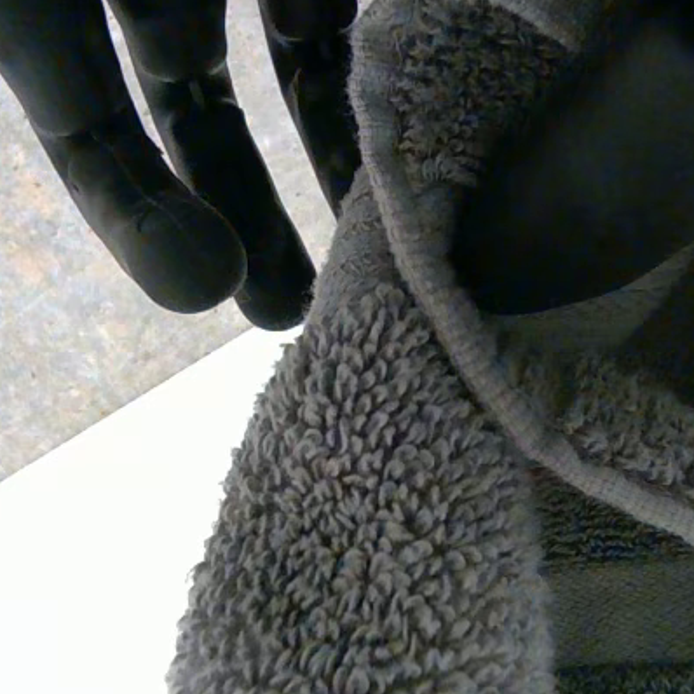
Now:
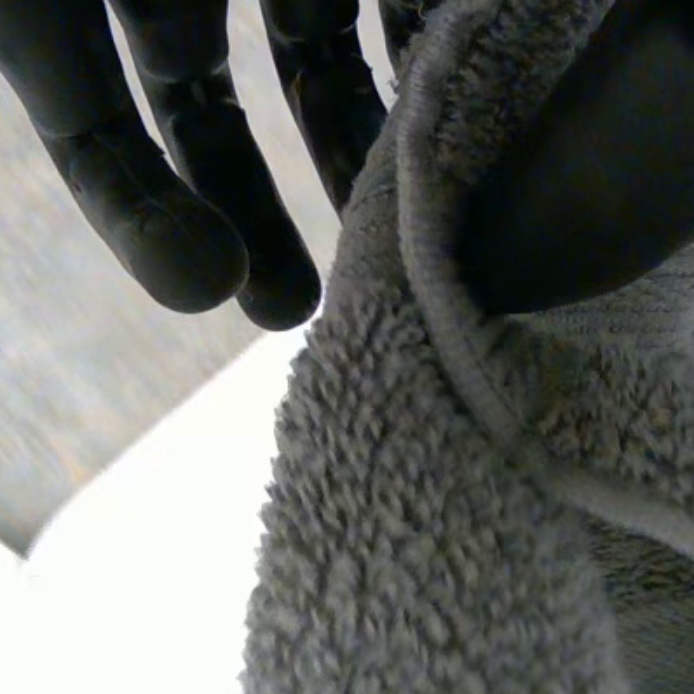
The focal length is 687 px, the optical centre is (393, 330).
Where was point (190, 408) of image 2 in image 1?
[74, 441]
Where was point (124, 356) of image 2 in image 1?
[16, 379]
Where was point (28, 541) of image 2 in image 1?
out of view
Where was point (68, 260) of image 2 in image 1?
out of view
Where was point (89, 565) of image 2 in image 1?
out of view
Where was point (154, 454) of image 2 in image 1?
[26, 481]
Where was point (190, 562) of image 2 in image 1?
[10, 584]
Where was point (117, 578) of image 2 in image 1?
out of view
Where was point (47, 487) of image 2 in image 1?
out of view
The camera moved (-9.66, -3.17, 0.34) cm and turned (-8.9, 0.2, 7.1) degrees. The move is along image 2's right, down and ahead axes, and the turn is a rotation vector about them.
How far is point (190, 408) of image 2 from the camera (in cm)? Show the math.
Same point in image 1: (74, 441)
Lens distortion: small
With the camera's turn undone = (74, 441) rotated by (8.9, -0.2, -7.1) degrees = (86, 372)
Shift in x = 86 - 190 = -104 px
Pixels from centre = 86 - 393 = -307 px
Depth = (focal length × move right - pixels from centre × move ahead) / shift = (687 × (-9.66) - (-307) × 0.34) / (-104) = (-6636.42 - (-104.38)) / (-104) = -6532.04 / (-104) = 62.8 cm
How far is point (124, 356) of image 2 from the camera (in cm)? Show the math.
Same point in image 1: (16, 379)
Lens distortion: small
With the camera's turn undone = (16, 379) rotated by (8.9, -0.2, -7.1) degrees = (17, 319)
Shift in x = 17 - 124 = -107 px
Pixels from centre = 17 - 393 = -376 px
Depth = (focal length × move right - pixels from centre × move ahead) / shift = (687 × (-9.66) - (-376) × 0.34) / (-107) = (-6636.42 - (-127.84)) / (-107) = -6508.58 / (-107) = 60.8 cm
